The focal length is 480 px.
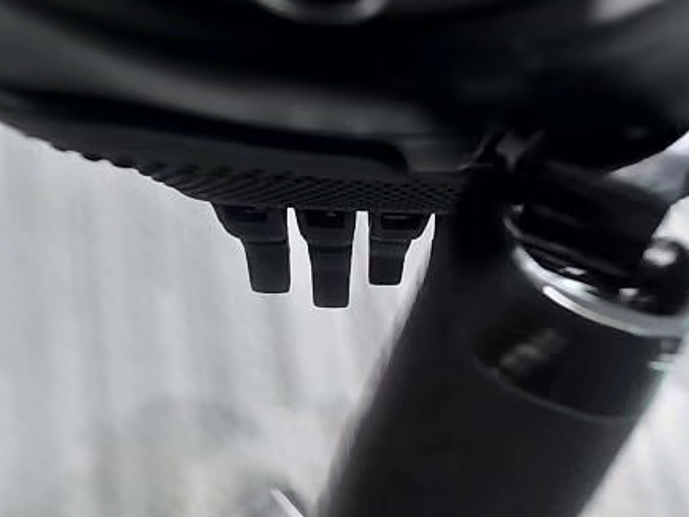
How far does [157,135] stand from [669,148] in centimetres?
6.5

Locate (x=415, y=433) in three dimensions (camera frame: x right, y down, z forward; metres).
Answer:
(0.012, 0.031, 0.083)

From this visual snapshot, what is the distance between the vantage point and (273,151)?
0.065m

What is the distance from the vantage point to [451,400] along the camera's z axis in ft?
0.253

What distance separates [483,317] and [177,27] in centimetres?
5.4

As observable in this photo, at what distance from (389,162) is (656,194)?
0.118ft

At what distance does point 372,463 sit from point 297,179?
2.23 inches

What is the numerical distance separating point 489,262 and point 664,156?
0.086ft

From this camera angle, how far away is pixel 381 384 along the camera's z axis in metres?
0.092

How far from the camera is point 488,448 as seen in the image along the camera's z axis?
0.250ft

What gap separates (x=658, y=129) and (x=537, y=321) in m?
0.029

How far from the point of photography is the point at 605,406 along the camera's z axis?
68mm

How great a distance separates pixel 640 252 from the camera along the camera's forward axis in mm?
67

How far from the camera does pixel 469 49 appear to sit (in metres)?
0.051

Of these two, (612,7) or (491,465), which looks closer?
(612,7)

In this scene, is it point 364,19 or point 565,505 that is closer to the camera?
point 364,19

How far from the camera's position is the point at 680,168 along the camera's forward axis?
6.1cm

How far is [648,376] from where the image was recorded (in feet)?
0.220

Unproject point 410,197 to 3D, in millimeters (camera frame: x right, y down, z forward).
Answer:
(10, -9, 75)

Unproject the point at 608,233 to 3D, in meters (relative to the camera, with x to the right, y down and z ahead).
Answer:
(0.038, -0.004, 0.067)
